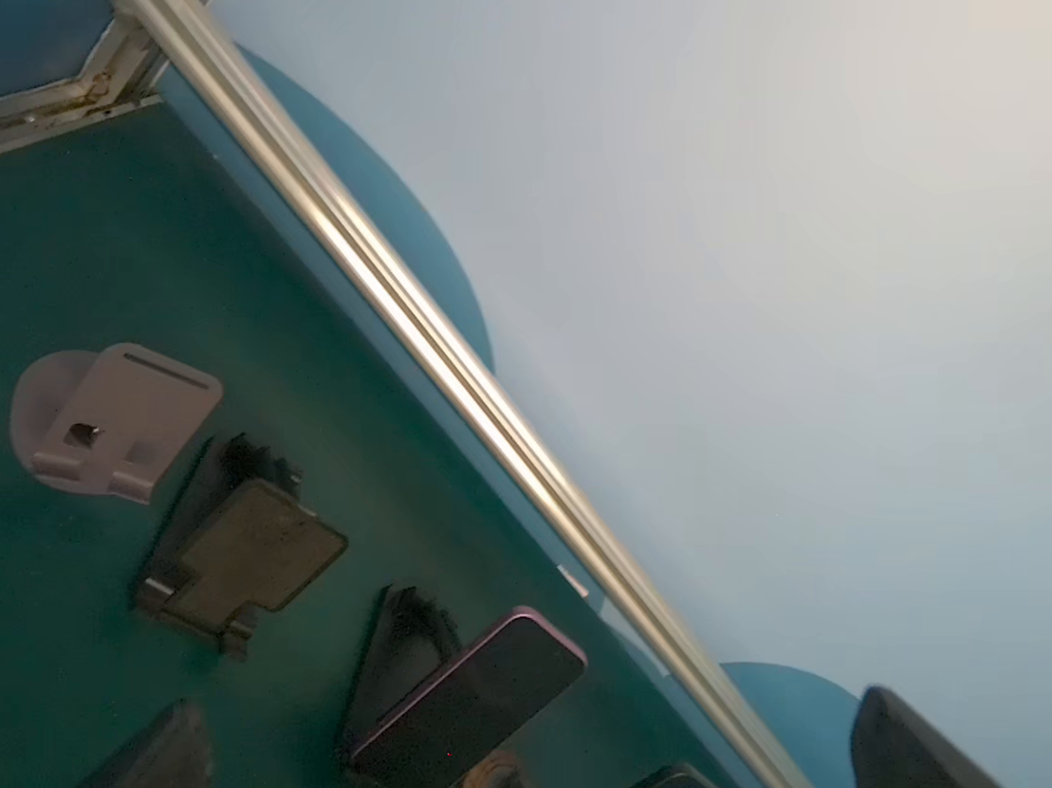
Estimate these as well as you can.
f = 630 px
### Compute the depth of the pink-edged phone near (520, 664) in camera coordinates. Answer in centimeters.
38.0

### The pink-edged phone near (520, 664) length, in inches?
5.7

